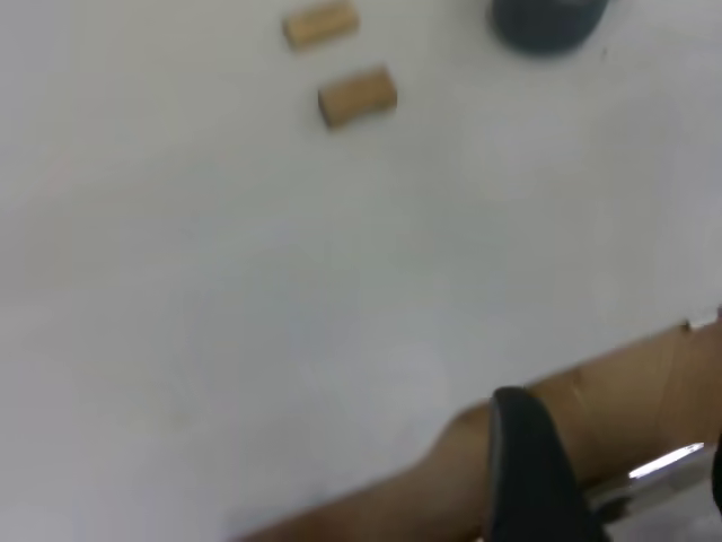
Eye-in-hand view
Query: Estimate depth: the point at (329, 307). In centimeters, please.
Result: About 54.5 cm.
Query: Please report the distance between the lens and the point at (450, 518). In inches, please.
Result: About 20.2 in.
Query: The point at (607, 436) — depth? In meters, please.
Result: About 0.536 m.
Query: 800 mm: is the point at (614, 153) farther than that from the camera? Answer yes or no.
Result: No.
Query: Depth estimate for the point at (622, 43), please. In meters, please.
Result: About 0.605 m.
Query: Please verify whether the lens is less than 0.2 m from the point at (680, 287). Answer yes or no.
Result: No.
